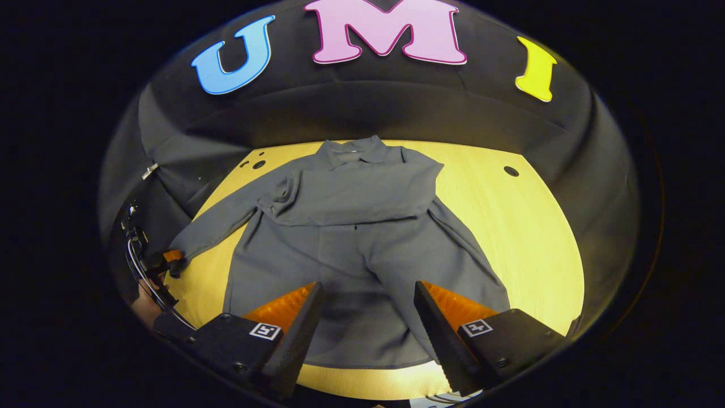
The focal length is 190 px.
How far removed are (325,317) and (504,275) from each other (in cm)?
31.5

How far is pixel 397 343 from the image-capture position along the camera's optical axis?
0.605 ft

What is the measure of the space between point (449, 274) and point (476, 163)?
0.404m

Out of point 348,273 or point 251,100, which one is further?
point 251,100

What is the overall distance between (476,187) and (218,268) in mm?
666

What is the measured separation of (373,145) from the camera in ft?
1.783

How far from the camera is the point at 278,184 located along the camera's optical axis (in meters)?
0.413

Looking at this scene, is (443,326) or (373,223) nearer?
(443,326)

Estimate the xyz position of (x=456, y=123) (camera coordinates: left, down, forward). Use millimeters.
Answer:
(-285, -297, 445)

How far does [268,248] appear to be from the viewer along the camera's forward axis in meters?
0.319

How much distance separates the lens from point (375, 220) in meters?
0.336

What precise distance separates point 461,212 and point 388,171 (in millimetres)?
206

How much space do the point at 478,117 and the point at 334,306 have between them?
63.5 cm

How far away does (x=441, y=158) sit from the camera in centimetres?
48.9

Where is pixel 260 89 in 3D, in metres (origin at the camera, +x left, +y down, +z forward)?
(0.301, -0.393, 0.352)

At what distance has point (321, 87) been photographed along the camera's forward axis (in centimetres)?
37.2

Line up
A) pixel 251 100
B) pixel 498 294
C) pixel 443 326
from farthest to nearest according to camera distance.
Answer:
1. pixel 251 100
2. pixel 498 294
3. pixel 443 326

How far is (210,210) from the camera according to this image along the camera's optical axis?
0.423 metres

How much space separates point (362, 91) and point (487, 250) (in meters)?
0.511

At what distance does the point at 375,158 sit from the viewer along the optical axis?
1.639ft

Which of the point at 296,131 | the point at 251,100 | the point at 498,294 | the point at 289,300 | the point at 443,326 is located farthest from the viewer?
the point at 296,131

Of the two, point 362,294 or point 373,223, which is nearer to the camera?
point 362,294

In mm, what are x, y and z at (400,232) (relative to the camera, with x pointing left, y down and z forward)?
(-68, 50, 328)
